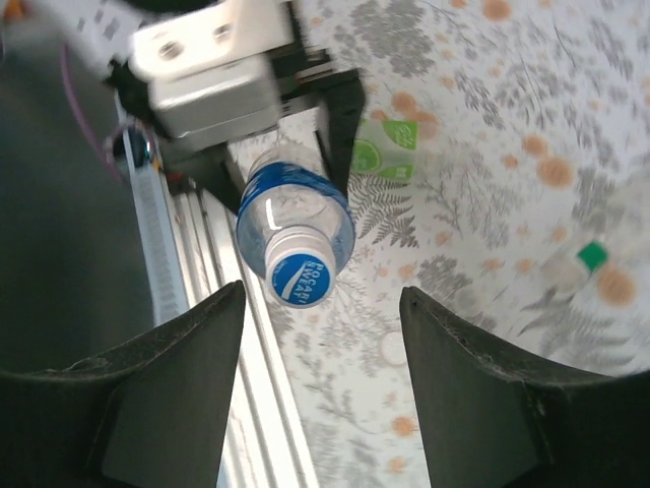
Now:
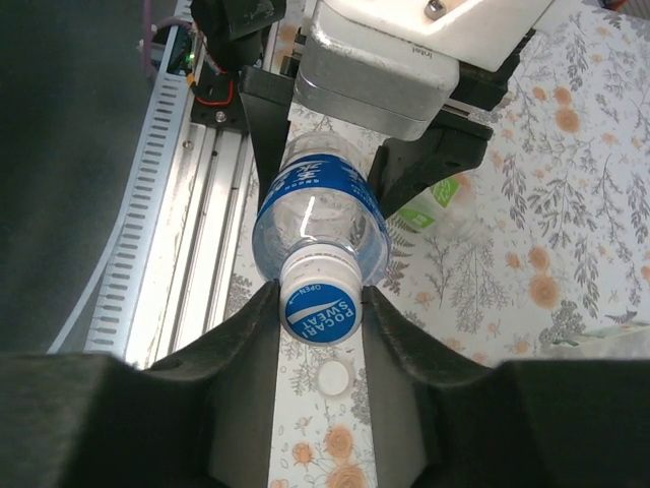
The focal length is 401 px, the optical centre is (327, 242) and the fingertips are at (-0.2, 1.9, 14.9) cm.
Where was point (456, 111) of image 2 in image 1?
[317, 75]
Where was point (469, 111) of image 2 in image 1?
[329, 68]
